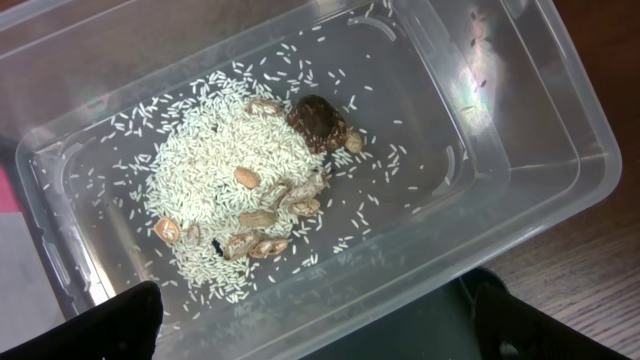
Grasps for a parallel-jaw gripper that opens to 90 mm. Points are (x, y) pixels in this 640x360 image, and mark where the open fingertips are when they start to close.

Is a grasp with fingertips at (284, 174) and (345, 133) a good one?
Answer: No

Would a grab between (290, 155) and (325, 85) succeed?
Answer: Yes

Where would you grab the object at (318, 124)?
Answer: [[290, 146], [350, 104]]

